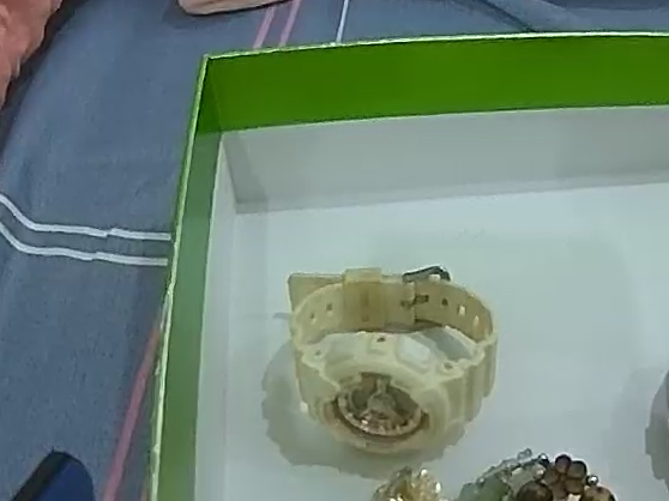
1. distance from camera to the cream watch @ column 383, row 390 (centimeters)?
20.6 centimeters
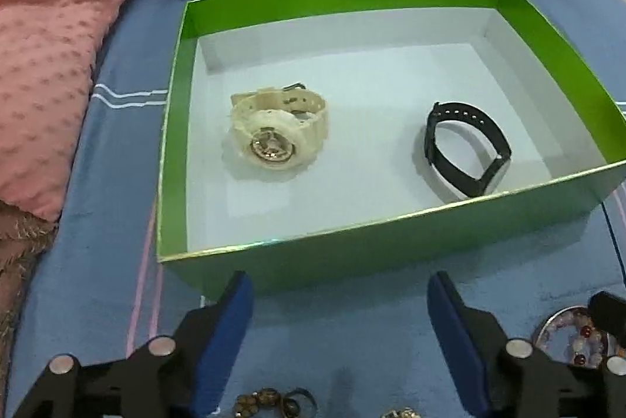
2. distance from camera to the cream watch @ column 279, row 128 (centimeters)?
20.9 centimeters
